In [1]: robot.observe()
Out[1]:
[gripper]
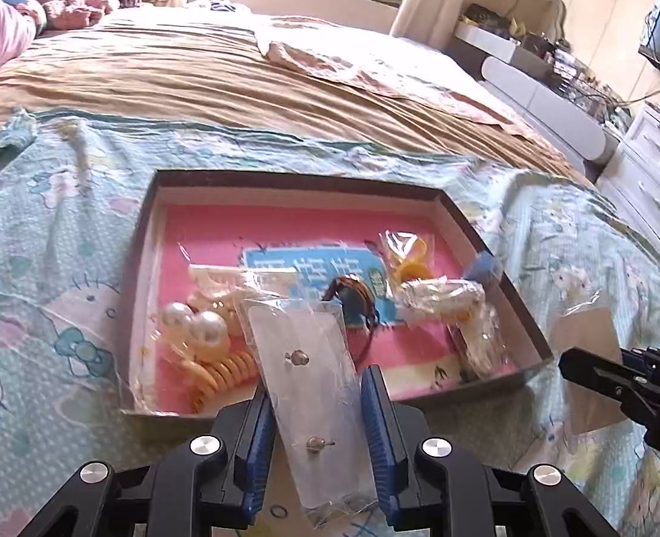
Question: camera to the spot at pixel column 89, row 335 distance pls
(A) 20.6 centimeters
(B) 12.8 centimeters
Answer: (A) 20.6 centimeters

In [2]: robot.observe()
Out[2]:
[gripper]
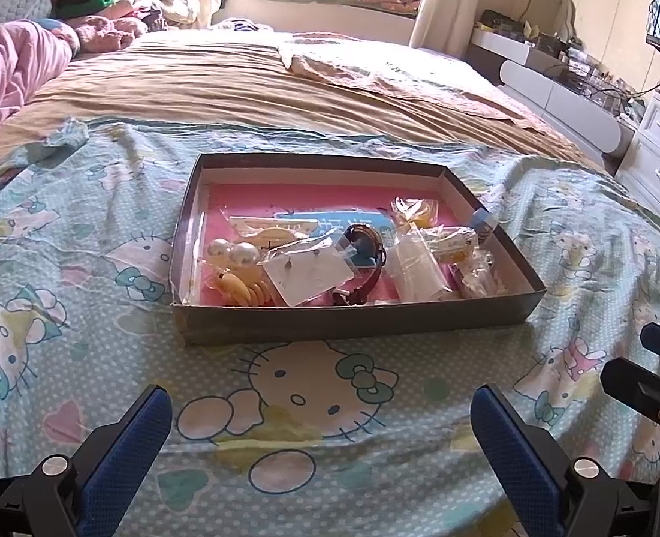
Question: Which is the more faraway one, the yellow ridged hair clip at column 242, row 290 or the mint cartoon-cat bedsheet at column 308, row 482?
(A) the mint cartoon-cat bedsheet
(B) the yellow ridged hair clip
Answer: (B) the yellow ridged hair clip

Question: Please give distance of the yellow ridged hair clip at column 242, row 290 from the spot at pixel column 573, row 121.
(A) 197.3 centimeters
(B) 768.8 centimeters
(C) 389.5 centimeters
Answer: (A) 197.3 centimeters

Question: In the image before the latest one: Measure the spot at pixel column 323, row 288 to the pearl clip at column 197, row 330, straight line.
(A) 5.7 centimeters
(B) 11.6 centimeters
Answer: (B) 11.6 centimeters

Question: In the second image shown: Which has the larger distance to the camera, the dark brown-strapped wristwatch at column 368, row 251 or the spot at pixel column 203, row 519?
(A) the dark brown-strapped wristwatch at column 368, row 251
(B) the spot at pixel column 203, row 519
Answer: (A) the dark brown-strapped wristwatch at column 368, row 251

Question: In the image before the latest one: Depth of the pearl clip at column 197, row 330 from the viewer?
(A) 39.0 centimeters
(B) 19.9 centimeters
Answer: (B) 19.9 centimeters

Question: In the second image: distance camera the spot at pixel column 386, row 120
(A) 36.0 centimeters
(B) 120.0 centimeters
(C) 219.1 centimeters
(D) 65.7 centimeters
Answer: (D) 65.7 centimeters

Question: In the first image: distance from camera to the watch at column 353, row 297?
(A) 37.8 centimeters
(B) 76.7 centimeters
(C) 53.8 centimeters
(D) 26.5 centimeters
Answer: (D) 26.5 centimeters

